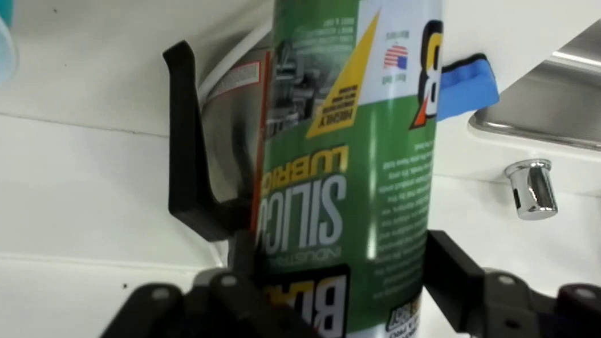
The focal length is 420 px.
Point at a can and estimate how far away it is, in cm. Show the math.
Position in the image: (341, 203)
Edge pixels: (261, 159), (431, 174)
Span in pixels = sqrt((431 - 261)**2 + (174 - 159)**2) = 171 px
Actual span ~ 5.7 cm
Distance from the camera = focal length * actual span / span in pixels = 420 * 5.7 / 171 = 14.0 cm
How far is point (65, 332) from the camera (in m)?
0.398
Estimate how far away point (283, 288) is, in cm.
13.4
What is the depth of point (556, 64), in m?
0.484
